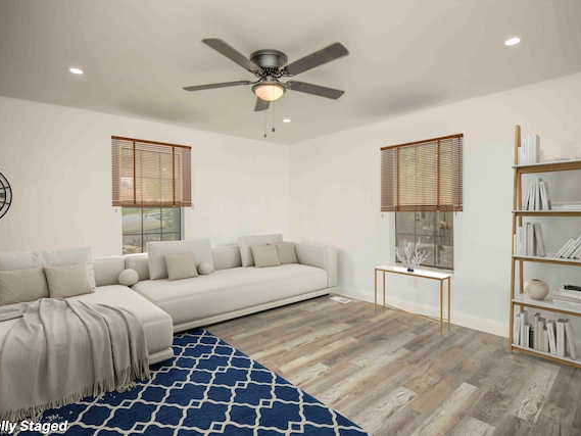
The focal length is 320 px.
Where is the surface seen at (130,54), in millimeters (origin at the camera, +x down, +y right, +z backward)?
(-1303, -1281, -2508)

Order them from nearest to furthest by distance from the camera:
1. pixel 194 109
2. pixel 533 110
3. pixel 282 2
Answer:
1. pixel 282 2
2. pixel 533 110
3. pixel 194 109

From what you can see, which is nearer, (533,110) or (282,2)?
(282,2)

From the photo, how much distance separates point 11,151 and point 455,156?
199 inches

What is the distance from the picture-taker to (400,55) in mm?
2621

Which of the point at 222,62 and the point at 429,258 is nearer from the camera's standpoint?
the point at 222,62

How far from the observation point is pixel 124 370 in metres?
2.42

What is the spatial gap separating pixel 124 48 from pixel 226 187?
296 cm

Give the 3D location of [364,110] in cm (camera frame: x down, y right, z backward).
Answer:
(-135, 93, -405)

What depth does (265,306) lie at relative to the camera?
4149 mm

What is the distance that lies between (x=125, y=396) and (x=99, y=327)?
55cm

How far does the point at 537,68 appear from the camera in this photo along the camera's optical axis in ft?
9.48

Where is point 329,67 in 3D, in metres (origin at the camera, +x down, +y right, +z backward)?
(-1.31, 0.34, -2.79)

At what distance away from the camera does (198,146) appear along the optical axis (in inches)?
194

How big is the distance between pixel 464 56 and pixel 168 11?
2.29 m

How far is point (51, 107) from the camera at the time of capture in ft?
12.0

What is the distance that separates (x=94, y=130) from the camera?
396 centimetres

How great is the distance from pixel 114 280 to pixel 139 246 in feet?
2.74

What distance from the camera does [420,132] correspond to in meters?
4.15

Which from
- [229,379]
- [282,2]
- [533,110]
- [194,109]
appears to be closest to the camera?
[282,2]

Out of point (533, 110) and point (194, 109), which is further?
point (194, 109)

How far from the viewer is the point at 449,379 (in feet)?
8.44

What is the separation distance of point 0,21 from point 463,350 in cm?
453
